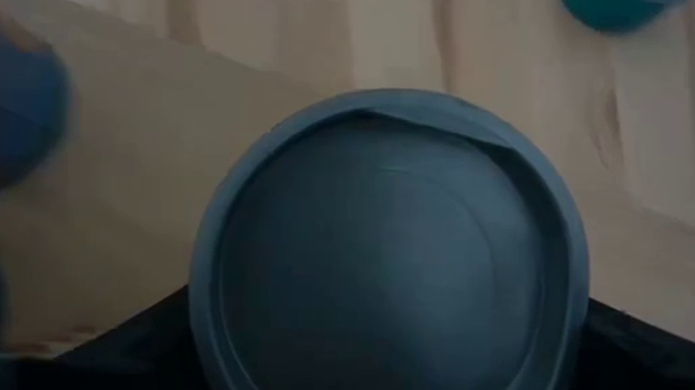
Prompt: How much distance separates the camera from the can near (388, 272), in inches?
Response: roughly 2.9 inches

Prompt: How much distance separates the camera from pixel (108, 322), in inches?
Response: roughly 5.8 inches

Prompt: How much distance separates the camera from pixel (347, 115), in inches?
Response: roughly 2.8 inches

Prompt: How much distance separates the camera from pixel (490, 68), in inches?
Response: roughly 8.8 inches

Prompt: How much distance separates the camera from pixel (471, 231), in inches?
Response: roughly 2.9 inches

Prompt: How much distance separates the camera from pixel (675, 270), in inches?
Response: roughly 6.7 inches

